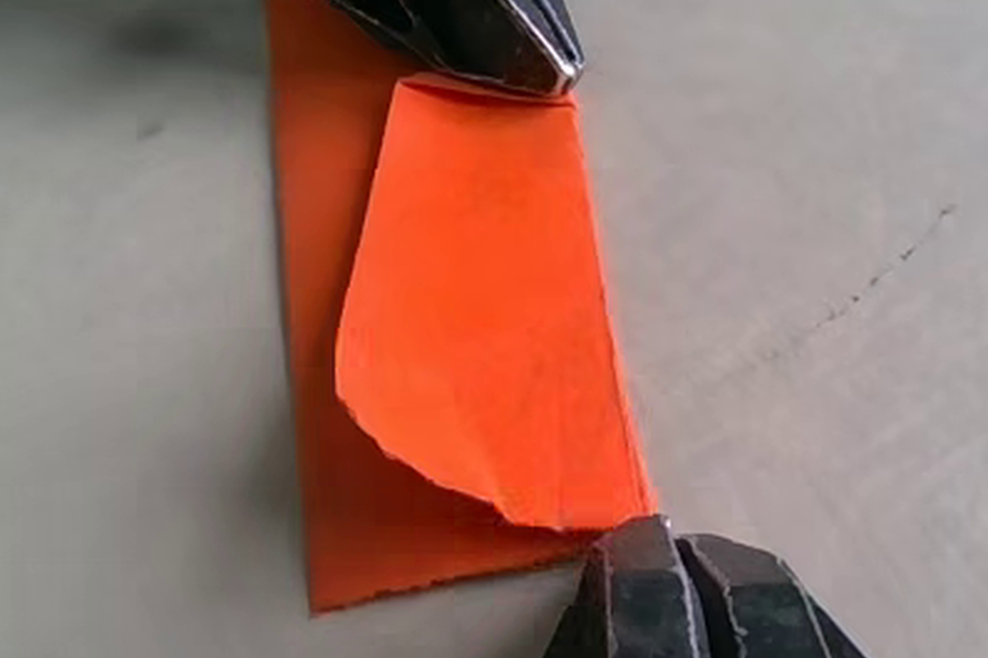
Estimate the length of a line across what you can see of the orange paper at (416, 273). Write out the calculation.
Actual size: about 4.3 cm
Opposite edges: (285, 285), (597, 258)
Size in pixels = sqrt((597 - 285)^2 + (285 - 258)^2) = 313 px
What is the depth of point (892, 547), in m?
0.109
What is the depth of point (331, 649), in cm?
10.5
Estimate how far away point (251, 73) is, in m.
0.160
